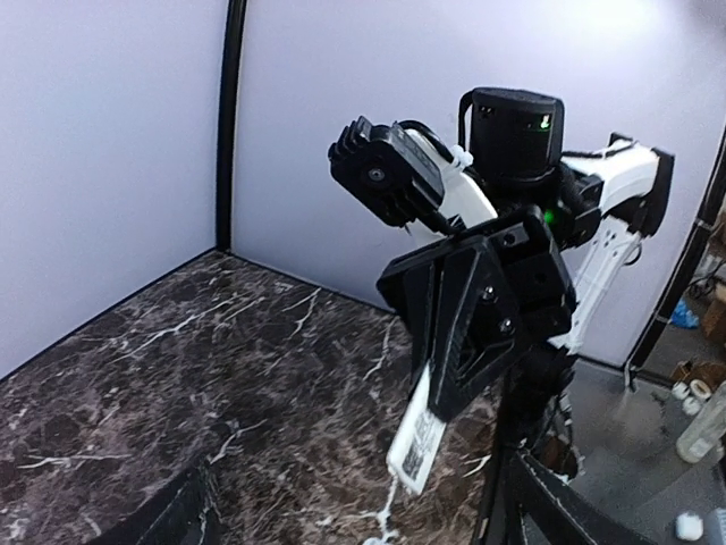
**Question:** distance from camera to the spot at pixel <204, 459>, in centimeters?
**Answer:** The range from the camera to the spot at pixel <204, 459> is 43.2 centimeters.

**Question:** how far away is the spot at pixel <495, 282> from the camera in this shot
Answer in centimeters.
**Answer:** The z-distance from the camera to the spot at pixel <495, 282> is 18.6 centimeters.

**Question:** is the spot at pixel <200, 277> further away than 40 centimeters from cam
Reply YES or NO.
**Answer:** YES.

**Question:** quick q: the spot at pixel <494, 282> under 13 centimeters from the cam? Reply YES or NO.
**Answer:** NO.

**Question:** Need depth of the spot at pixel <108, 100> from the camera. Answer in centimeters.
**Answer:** The range from the camera to the spot at pixel <108, 100> is 53.5 centimeters.

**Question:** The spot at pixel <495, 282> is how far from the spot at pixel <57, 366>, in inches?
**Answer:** The Euclidean distance from the spot at pixel <57, 366> to the spot at pixel <495, 282> measures 25.8 inches.

